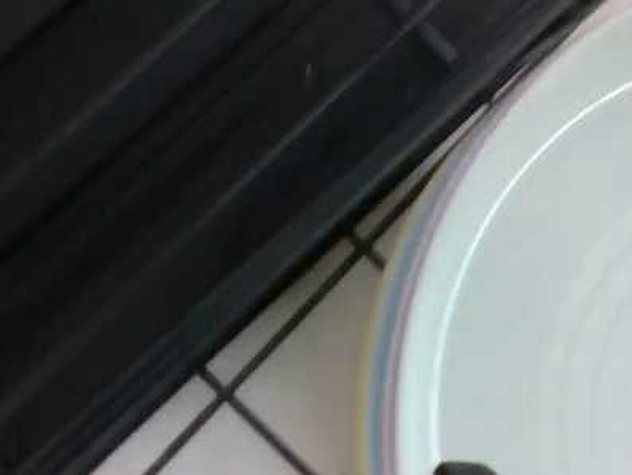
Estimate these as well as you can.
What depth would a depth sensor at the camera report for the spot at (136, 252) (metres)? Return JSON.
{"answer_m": 0.271}
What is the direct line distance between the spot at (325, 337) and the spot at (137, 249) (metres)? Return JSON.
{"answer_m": 0.061}
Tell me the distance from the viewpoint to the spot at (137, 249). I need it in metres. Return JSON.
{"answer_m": 0.271}
